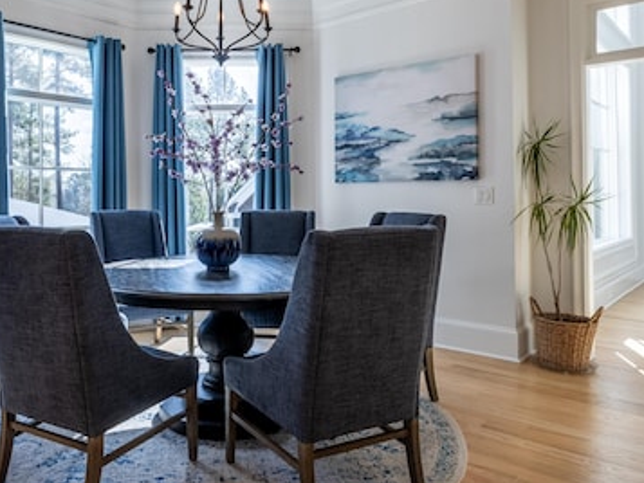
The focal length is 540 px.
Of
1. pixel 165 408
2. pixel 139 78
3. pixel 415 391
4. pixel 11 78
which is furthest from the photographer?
pixel 139 78

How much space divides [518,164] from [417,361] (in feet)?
7.22

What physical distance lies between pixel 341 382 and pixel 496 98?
2.62 m

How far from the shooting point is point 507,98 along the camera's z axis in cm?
365

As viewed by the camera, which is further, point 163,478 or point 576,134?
point 576,134

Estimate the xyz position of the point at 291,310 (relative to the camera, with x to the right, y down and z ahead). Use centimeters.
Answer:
(-11, 22, 179)

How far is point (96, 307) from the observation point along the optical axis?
173cm

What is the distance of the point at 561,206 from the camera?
3.81 m

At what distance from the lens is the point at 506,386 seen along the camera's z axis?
130 inches

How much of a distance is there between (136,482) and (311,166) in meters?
3.00

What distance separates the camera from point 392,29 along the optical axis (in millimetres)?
4048

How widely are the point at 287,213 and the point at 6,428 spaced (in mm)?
2145

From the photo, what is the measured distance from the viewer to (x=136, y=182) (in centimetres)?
436

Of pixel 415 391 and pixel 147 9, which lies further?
pixel 147 9

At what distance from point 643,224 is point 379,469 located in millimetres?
5880

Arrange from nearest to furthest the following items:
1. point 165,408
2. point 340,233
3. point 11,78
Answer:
point 340,233 < point 165,408 < point 11,78

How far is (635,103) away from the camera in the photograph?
21.8ft

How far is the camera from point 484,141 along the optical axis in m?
3.78

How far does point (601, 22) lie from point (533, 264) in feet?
5.59

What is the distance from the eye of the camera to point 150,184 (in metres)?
4.37

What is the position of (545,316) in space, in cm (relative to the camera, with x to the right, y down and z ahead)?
(141, 46, 367)

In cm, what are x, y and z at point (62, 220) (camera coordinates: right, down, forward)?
(-203, -17, 403)

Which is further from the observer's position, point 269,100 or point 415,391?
point 269,100
